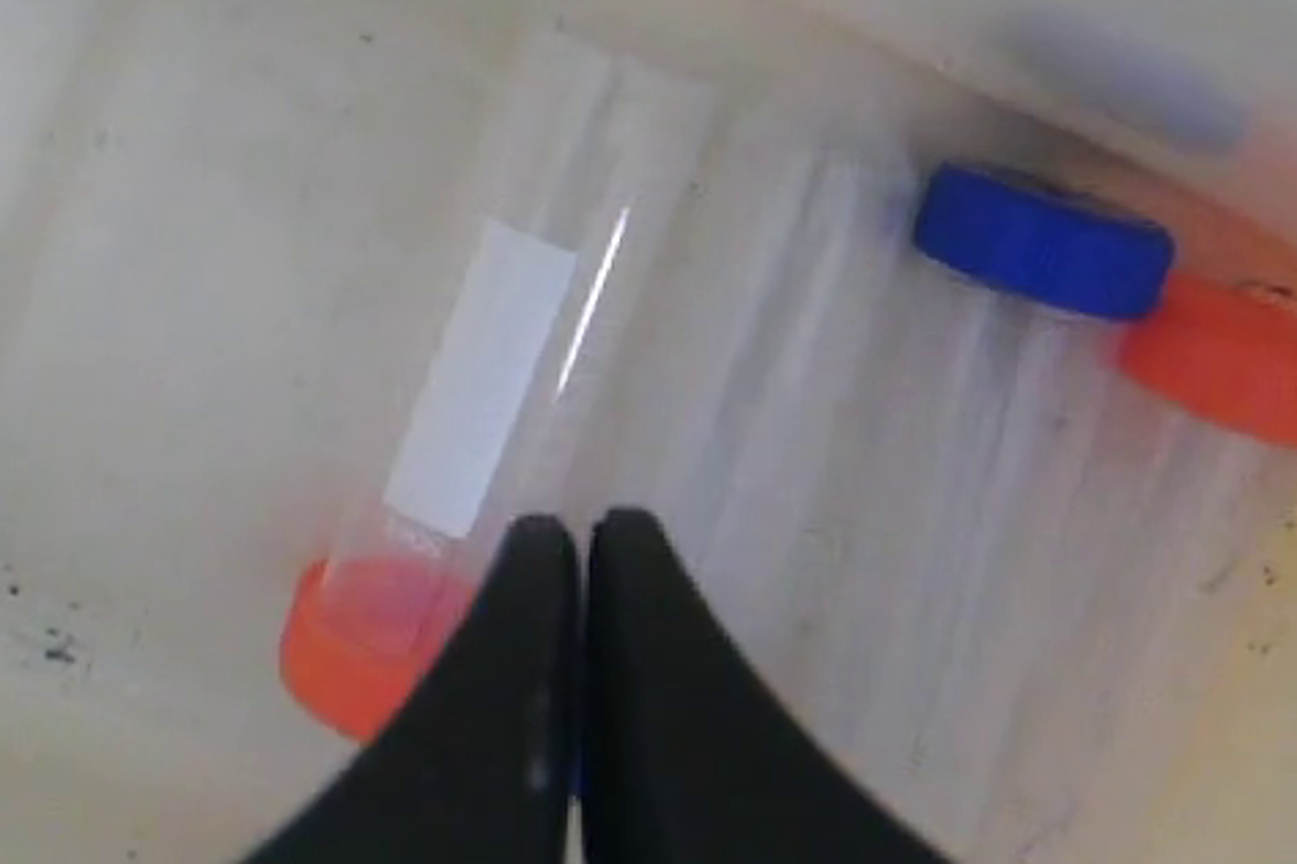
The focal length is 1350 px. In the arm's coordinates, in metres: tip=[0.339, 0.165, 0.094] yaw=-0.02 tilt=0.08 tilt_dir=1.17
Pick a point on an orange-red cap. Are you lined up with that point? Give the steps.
Orange-red cap: at (357, 651)
Going straight down, the gripper lands at: (562, 295)
Offset right in the picture ≈ -0.029 m
Offset up in the picture ≈ -0.045 m
Picture right, in the arm's axes = (cos(yaw), sin(yaw)) = (cos(-0.02), sin(-0.02)) = (1.000, -0.020)
Picture up, in the arm's axes = (-sin(yaw), cos(yaw)) = (0.020, 1.000)
Move = offset right × picture right + offset up × picture up = -0.029 × (1.000, -0.020) + (-0.045) × (0.020, 1.000) = (-0.030, -0.044) m
New position = tip + move = (0.339, 0.165) + (-0.030, -0.044) = (0.309, 0.121) m
Length of the move = √((-0.030)² + (-0.044)²) = 0.053 m
Lined up (within 0.02 m)? 0.053 ≥ 0.02, so no
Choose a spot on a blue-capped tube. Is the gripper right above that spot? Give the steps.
Blue-capped tube: at (1043, 237)
Going straight down, the gripper lands at: (562, 295)
Offset right in the picture ≈ 0.065 m
Offset up in the picture ≈ 0.016 m
Picture right, in the arm's axes = (cos(yaw), sin(yaw)) = (cos(-0.02), sin(-0.02)) = (1.000, -0.020)
Picture up, in the arm's axes = (-sin(yaw), cos(yaw)) = (0.020, 1.000)
Move = offset right × picture right + offset up × picture up = 0.065 × (1.000, -0.020) + 0.016 × (0.020, 1.000) = (0.065, 0.015) m
New position = tip + move = (0.339, 0.165) + (0.065, 0.015) = (0.404, 0.180) m
Length of the move = √(0.065² + 0.015²) = 0.067 m
Lined up (within 0.02 m)? 0.067 ≥ 0.02, so no
